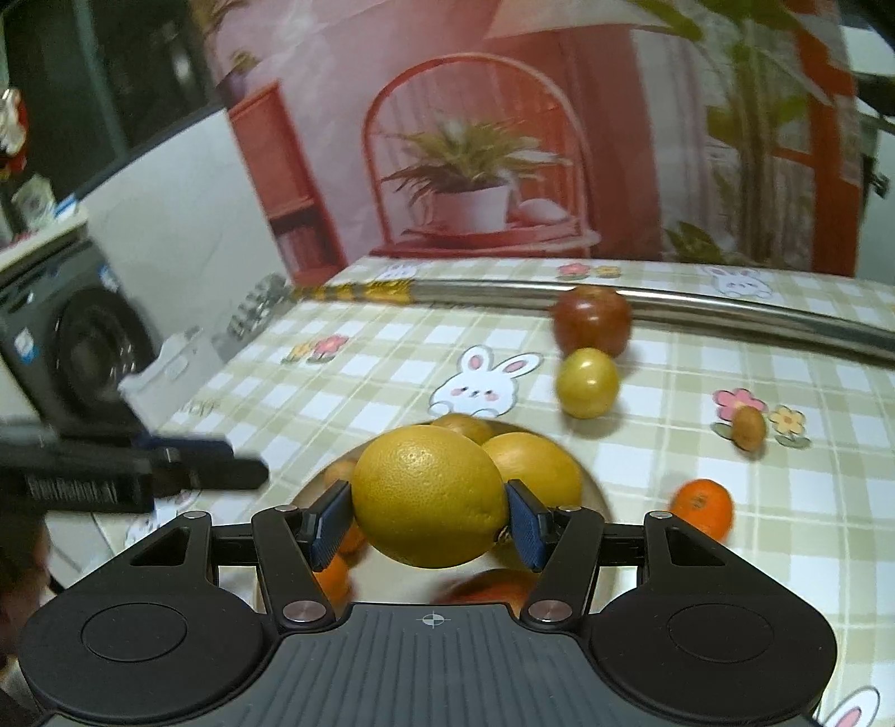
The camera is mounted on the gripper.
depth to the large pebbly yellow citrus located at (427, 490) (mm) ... 124
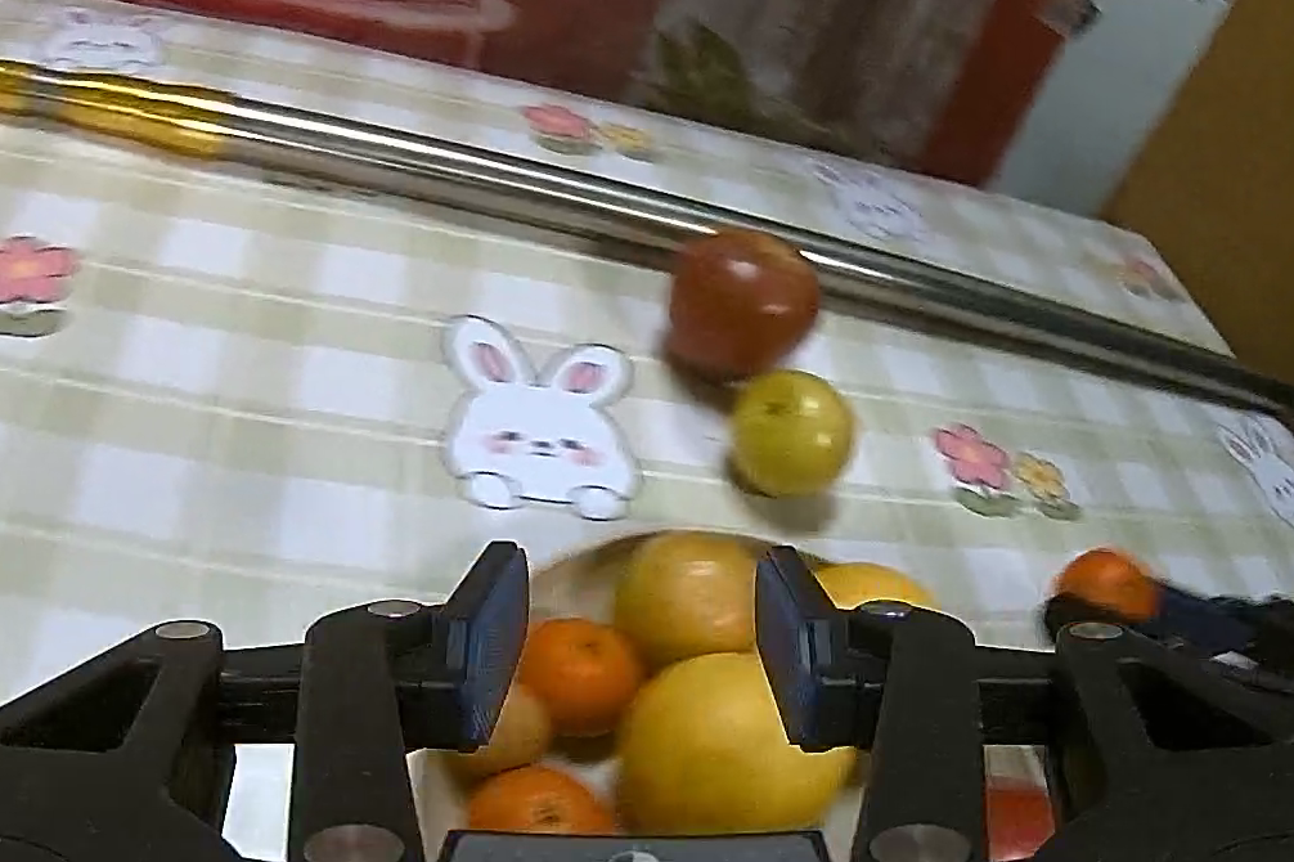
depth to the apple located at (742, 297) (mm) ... 375
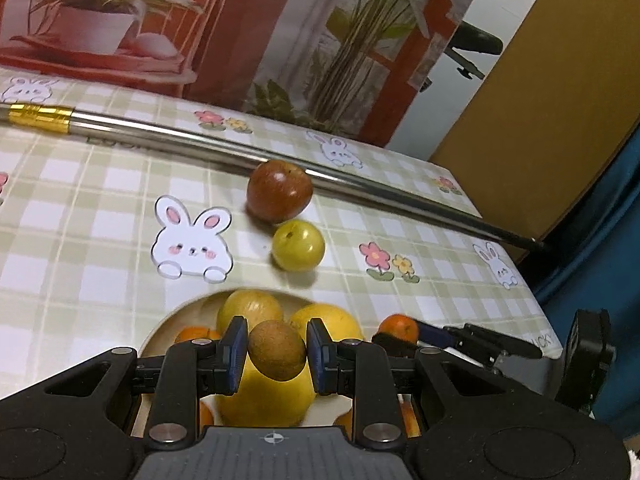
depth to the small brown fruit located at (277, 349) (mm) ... 130
